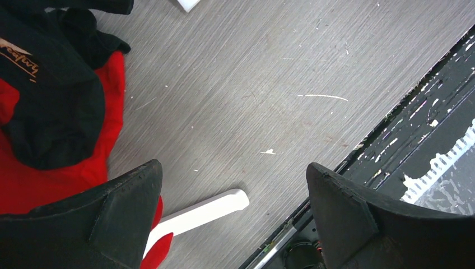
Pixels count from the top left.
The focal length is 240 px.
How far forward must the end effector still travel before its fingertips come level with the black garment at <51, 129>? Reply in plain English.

Around 14.3 centimeters forward.

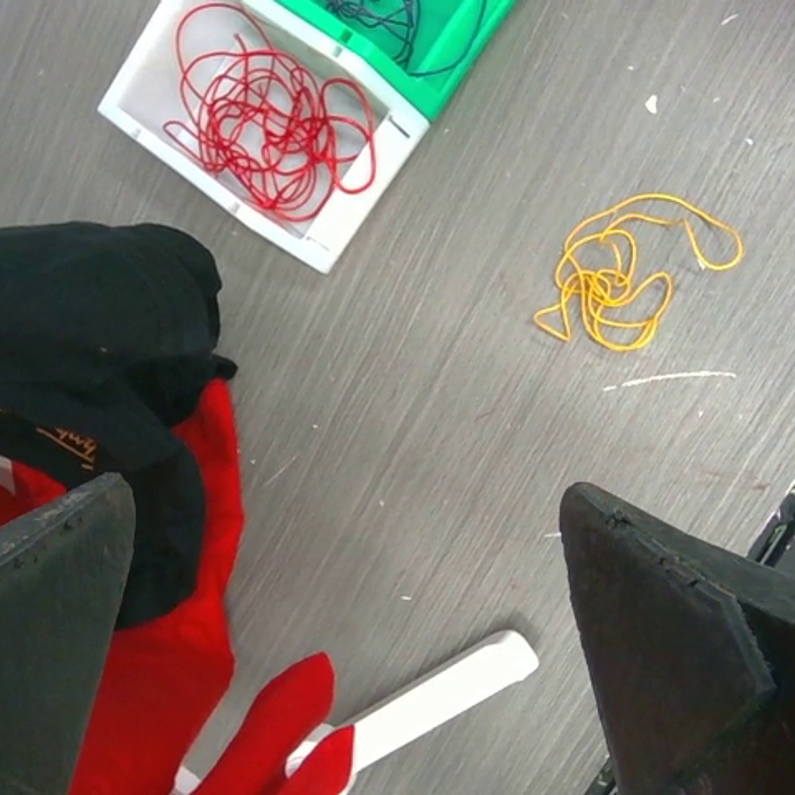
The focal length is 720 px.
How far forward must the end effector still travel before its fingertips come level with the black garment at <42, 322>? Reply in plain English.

Around 9.7 centimeters forward.

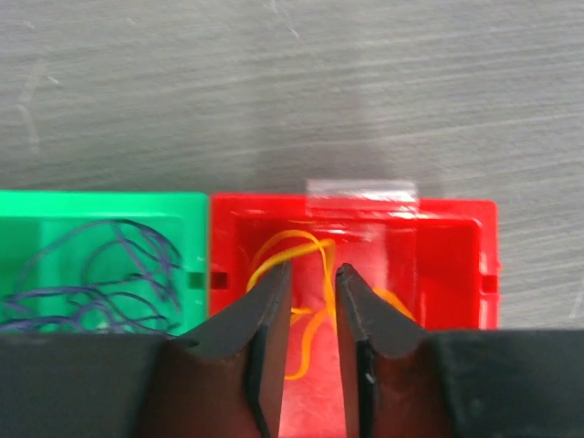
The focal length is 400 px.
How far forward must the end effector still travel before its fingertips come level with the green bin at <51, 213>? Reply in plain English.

Around 1.9 centimeters forward.

